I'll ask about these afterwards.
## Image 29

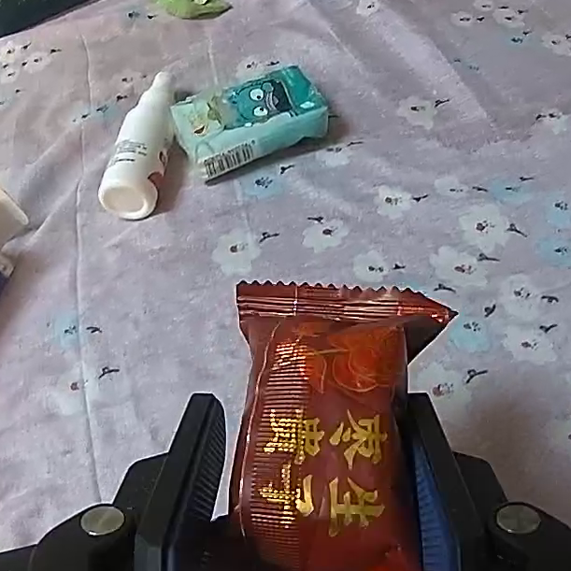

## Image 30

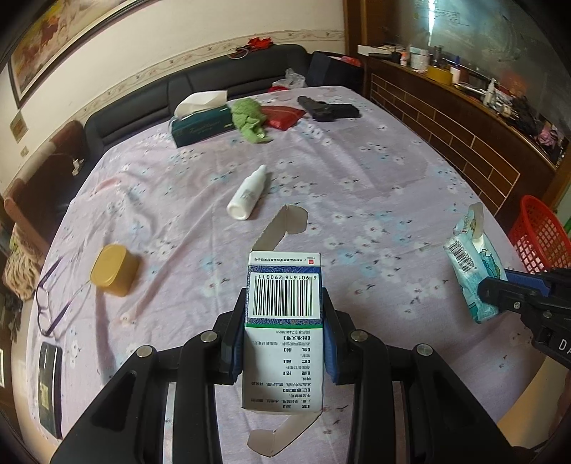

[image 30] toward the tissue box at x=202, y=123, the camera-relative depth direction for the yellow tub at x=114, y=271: farther
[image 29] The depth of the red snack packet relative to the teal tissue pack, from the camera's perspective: closer.
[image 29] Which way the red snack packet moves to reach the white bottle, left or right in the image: left.
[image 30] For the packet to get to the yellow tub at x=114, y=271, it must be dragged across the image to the left.
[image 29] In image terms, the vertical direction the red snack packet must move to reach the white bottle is up.
